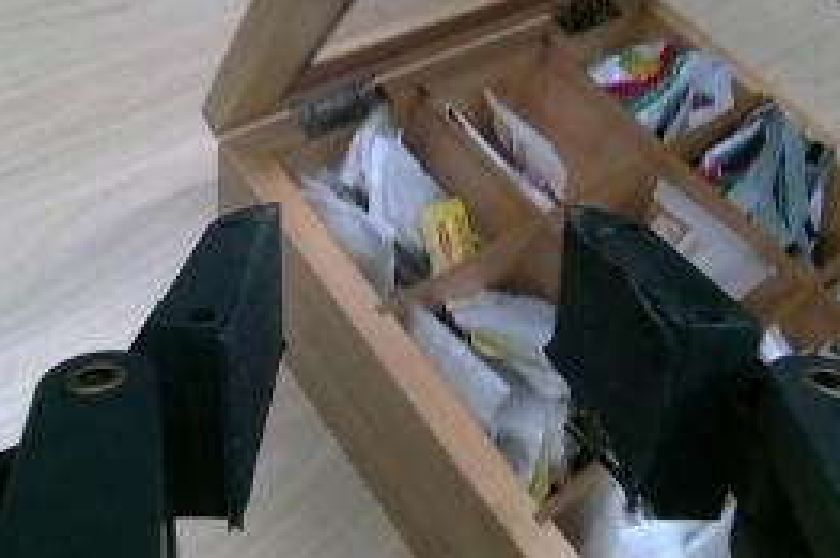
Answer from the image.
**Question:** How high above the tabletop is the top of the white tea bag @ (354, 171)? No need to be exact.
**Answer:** 7 centimeters

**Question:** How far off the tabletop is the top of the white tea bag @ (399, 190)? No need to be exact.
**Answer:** 8 centimeters

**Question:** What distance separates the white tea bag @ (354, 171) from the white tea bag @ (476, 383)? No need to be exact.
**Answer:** 8 centimeters

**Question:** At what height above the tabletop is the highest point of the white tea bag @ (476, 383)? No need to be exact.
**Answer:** 7 centimeters

